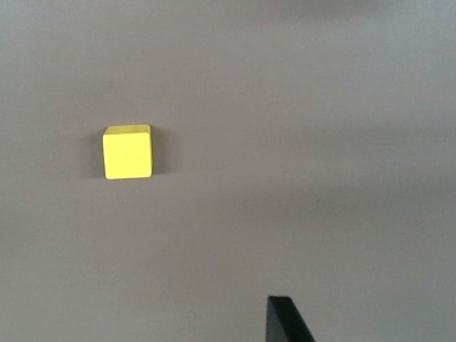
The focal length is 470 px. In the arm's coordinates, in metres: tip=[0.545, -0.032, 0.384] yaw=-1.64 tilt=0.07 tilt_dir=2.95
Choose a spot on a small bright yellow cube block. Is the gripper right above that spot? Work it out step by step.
Small bright yellow cube block: at (125, 143)
Going straight down, the gripper lands at: (154, 127)
Offset right in the picture: about -0.030 m
Offset up in the picture: about -0.009 m
Picture right, in the arm's axes = (cos(yaw), sin(yaw)) = (cos(-1.64), sin(-1.64)) = (-0.069, -0.998)
Picture up, in the arm's axes = (-sin(yaw), cos(yaw)) = (0.998, -0.069)
Move = offset right * picture right + offset up * picture up = -0.030 * (-0.069, -0.998) + (-0.009) * (0.998, -0.069) = (-0.007, 0.031) m
Target = tip + move = (0.545, -0.032) + (-0.007, 0.031) = (0.538, -0.001) m
Distance to move = sqrt((-0.007)^2 + 0.031^2) = 0.032 m
Lined up (within 0.02 m)? 0.032 >= 0.02, so no
